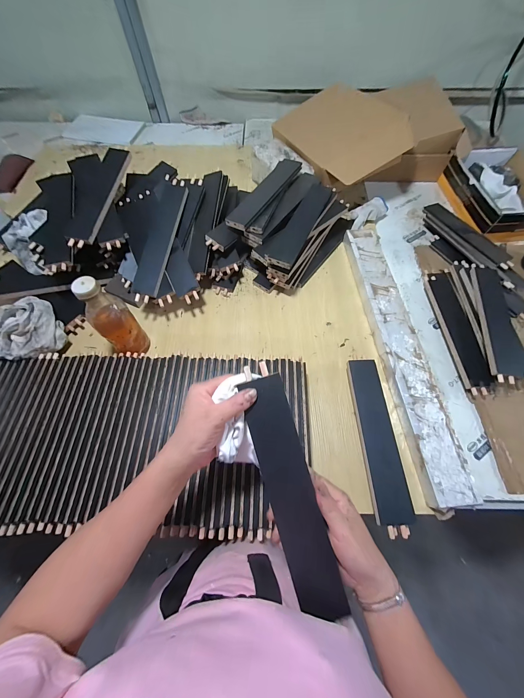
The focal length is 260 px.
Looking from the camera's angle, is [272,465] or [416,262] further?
[416,262]

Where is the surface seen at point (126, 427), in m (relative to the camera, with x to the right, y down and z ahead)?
(-0.245, 0.142, 0.463)

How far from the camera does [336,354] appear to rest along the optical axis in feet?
1.936

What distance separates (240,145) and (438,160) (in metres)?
0.703

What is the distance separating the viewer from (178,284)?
0.587 m

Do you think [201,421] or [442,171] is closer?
[201,421]

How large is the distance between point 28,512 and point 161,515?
28.6 cm

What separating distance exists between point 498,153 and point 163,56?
3.909ft

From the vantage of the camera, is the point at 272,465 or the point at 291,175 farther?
the point at 291,175

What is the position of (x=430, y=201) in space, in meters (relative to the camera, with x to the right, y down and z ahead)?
(0.558, -0.490, 0.849)

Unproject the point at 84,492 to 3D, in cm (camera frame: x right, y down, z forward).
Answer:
(-28.8, 23.3, 41.6)

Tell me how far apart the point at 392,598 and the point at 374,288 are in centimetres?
56.1

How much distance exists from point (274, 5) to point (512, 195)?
98.5 centimetres

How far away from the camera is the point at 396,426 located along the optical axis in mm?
525

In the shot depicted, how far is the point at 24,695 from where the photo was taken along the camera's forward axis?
0.624 feet

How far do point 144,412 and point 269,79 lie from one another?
1.296 meters

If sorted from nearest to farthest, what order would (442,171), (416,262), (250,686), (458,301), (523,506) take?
1. (250,686)
2. (523,506)
3. (458,301)
4. (416,262)
5. (442,171)

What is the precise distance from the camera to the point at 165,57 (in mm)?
924

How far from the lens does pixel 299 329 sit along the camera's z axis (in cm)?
62.3

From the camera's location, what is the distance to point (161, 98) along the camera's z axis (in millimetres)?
1014

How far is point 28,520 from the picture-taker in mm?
402

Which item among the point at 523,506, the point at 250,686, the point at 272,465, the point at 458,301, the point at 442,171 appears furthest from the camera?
the point at 442,171

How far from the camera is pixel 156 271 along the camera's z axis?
57.9 centimetres
